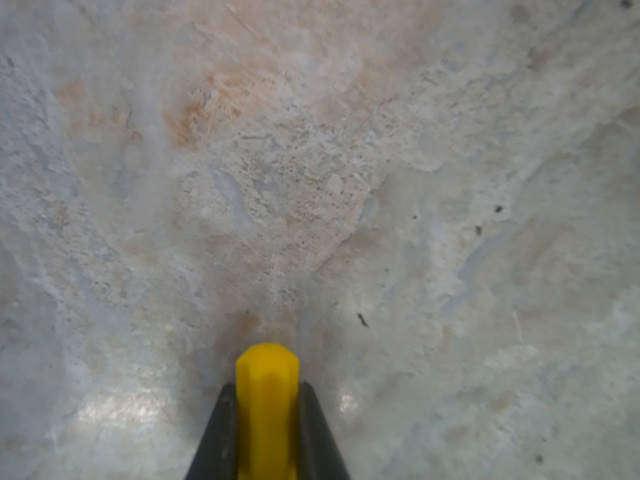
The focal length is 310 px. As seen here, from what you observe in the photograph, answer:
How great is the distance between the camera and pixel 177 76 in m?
0.079

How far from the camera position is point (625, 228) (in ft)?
0.371

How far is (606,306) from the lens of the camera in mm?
116

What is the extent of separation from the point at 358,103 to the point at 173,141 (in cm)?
5.4

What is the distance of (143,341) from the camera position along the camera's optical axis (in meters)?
0.088

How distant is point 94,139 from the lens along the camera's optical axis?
0.077 metres

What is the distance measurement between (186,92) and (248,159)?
0.025 meters

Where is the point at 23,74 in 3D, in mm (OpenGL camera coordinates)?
(-82, 43, -71)

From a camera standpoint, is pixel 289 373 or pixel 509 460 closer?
pixel 289 373

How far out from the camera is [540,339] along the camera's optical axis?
0.371 ft

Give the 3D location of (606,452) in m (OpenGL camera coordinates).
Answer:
(0.094, -0.066, -0.124)

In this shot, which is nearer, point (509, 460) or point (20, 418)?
point (20, 418)

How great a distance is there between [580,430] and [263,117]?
141 millimetres

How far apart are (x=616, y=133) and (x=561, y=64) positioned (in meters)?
0.026

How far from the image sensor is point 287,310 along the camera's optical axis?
0.095 meters

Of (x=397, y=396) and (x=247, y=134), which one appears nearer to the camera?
(x=247, y=134)

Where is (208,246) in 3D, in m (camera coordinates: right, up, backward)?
(-0.033, -0.002, -0.088)

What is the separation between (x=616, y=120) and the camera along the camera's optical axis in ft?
0.351

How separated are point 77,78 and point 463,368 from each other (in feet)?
0.467

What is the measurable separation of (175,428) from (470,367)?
0.096 meters

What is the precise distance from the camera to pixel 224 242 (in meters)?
0.088
